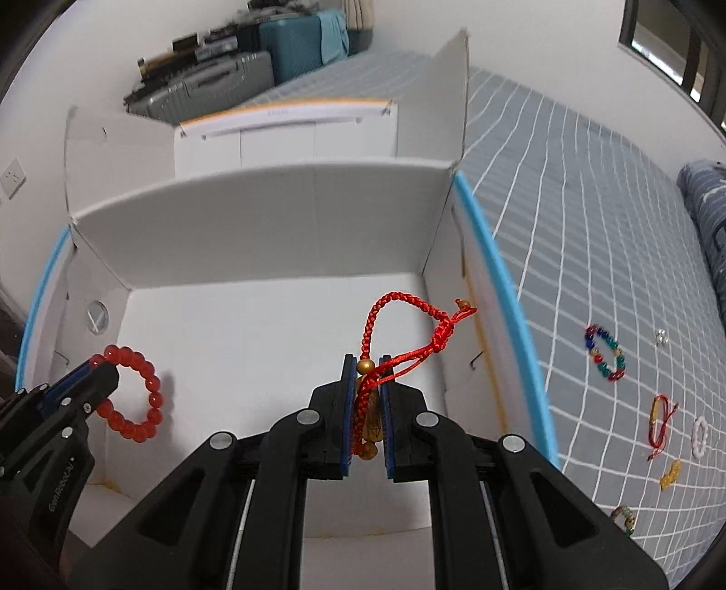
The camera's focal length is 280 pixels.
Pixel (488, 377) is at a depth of 5in.
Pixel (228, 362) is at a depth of 8in.
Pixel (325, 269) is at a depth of 10in.
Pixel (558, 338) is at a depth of 9in.
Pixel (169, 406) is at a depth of 7in.
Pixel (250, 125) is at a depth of 12in.
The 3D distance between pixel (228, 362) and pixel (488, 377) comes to 8in.
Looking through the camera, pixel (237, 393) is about 8in away.
